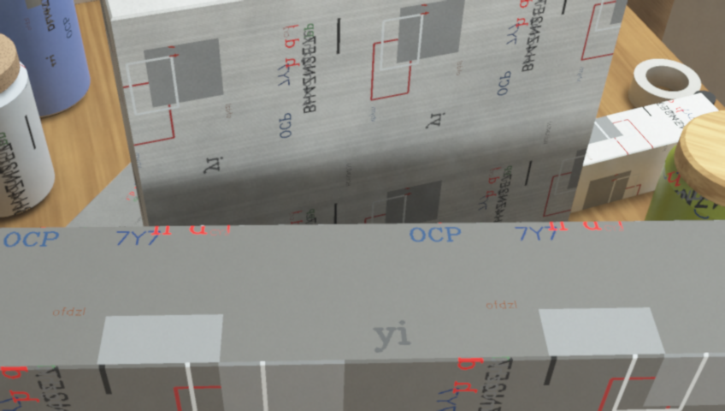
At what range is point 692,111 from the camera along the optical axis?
24.53 inches

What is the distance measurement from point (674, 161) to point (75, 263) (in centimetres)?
30.1

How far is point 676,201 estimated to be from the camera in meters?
0.45

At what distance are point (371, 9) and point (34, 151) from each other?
0.33m

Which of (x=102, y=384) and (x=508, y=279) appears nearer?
(x=102, y=384)

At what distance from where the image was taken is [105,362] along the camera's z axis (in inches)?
10.50

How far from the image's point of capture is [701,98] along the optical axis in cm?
63.3

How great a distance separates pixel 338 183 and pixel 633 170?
0.985 feet

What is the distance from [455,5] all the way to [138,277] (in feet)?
0.47

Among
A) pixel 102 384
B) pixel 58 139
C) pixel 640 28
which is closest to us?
pixel 102 384

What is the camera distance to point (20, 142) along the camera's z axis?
56.0cm

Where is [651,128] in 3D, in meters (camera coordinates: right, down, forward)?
(0.189, -0.051, 0.610)

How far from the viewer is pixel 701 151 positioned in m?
0.44

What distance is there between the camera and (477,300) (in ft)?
0.94

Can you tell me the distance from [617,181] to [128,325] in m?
0.41

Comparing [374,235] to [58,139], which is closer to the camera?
[374,235]

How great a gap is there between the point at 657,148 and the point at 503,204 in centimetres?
22.6

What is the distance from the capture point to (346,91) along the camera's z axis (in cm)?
33.9

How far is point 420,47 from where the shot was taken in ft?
1.10

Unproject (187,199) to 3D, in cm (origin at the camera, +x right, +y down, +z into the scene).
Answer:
(-6.6, -0.2, 35.0)

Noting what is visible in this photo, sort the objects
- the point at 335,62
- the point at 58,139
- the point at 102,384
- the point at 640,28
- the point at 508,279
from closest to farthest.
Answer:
the point at 102,384
the point at 508,279
the point at 335,62
the point at 58,139
the point at 640,28

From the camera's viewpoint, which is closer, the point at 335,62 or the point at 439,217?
the point at 335,62

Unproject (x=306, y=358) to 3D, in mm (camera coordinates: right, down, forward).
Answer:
(-16, 44, 270)
